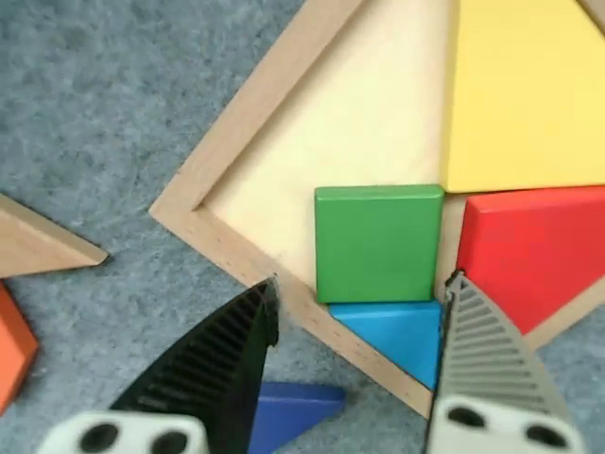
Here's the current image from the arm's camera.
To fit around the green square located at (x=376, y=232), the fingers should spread 0.03 metres.
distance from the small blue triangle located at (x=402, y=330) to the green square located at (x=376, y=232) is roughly 0.04 metres
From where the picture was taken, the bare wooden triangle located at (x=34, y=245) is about 0.13 metres away.
